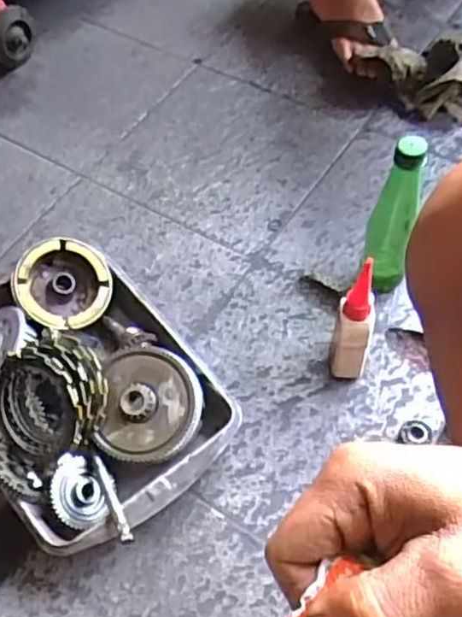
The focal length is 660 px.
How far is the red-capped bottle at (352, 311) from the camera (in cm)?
70.4
